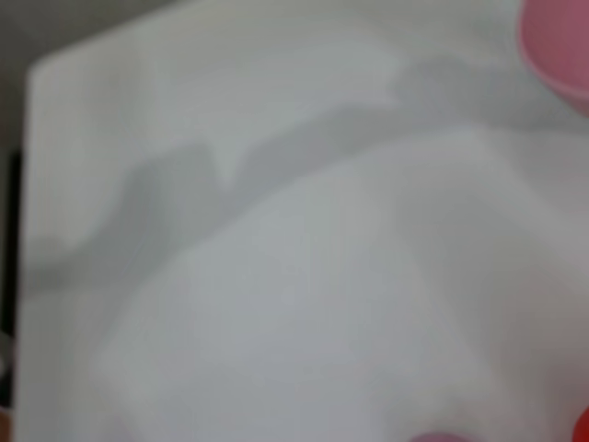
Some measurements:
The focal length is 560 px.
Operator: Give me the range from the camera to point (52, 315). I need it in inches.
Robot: That's 17.2 inches.
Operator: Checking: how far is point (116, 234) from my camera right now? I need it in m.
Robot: It's about 0.464 meters away.
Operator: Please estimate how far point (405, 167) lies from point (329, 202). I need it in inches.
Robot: Around 2.5 inches, point to point.
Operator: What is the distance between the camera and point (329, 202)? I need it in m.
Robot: Its depth is about 0.418 meters.
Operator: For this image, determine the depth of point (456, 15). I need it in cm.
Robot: I'd say 51.2 centimeters.
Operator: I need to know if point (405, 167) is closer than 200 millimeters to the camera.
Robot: no
